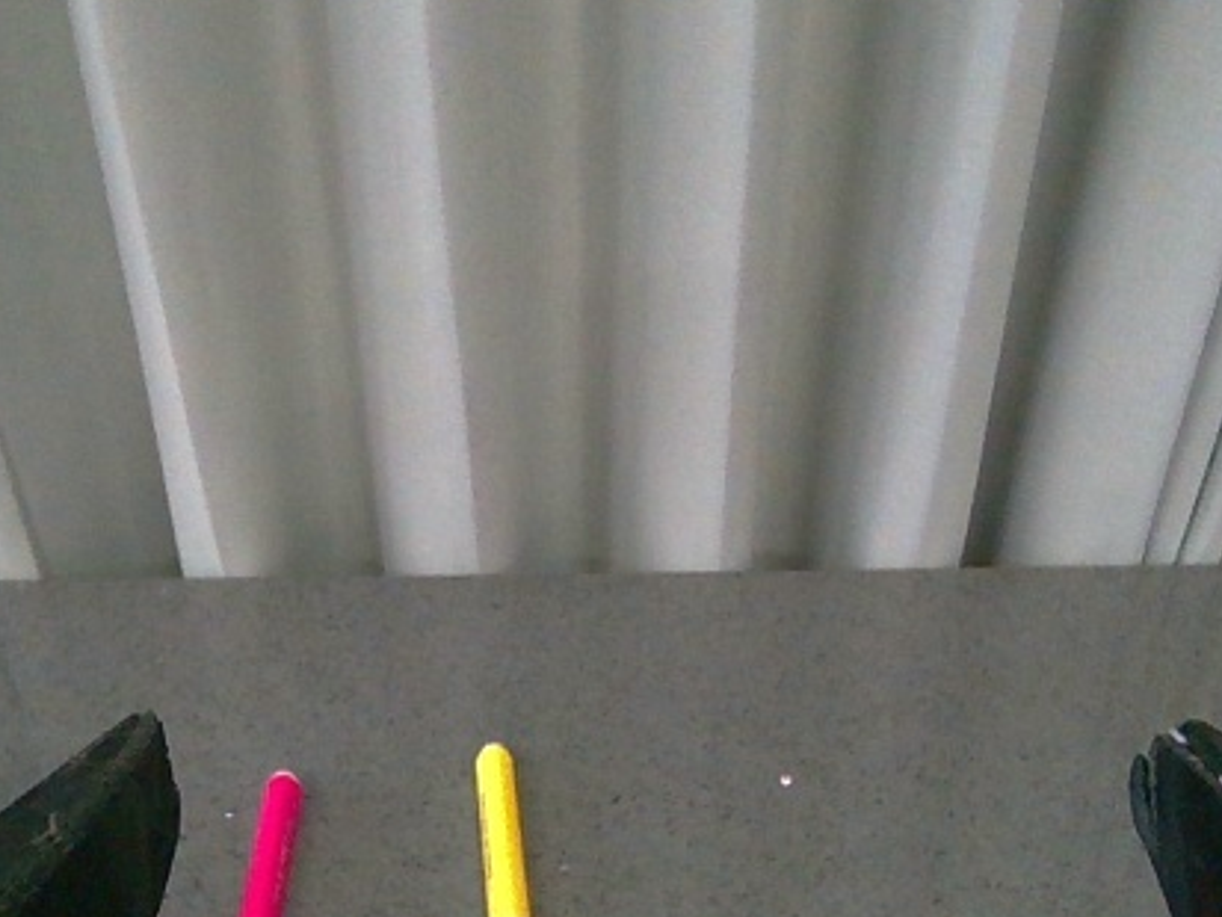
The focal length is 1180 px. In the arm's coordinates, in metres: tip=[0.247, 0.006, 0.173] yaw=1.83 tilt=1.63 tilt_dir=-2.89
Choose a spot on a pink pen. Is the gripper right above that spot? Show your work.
Pink pen: at (261, 912)
Going straight down, the gripper lands: below the image
Error right in the image ≈ -0.121 m
Error up in the image ≈ 0.240 m
Image right, in the arm's axes = (cos(yaw), sin(yaw)) = (cos(1.83), sin(1.83)) = (-0.256, 0.967)
Image up, in the arm's axes = (-sin(yaw), cos(yaw)) = (-0.967, -0.256)
Move = error right × image right + error up × image up = -0.121 × (-0.256, 0.967) + 0.240 × (-0.967, -0.256) = (-0.201, -0.178) m
Goal = tip + move = (0.247, 0.006) + (-0.201, -0.178) = (0.046, -0.172) m
Distance to move = √((-0.201)² + (-0.178)²) = 0.268 m
Lined up (within 0.02 m)? 0.268 ≥ 0.02, so no
